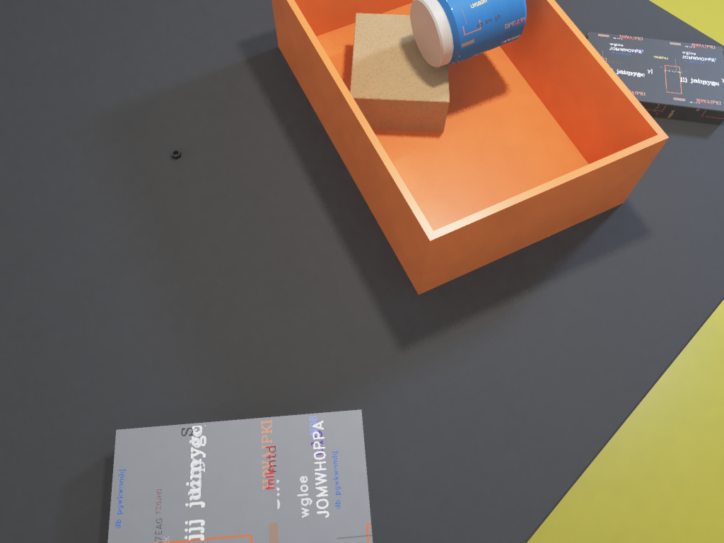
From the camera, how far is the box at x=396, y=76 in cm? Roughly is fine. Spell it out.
Seventy-four centimetres.
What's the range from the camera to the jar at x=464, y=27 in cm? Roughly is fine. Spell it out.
Sixty-eight centimetres.
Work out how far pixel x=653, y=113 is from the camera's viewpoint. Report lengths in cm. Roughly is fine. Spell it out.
Seventy-nine centimetres.
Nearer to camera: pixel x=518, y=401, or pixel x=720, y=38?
Pixel x=518, y=401.
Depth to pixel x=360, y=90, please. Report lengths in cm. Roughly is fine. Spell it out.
Seventy-three centimetres.
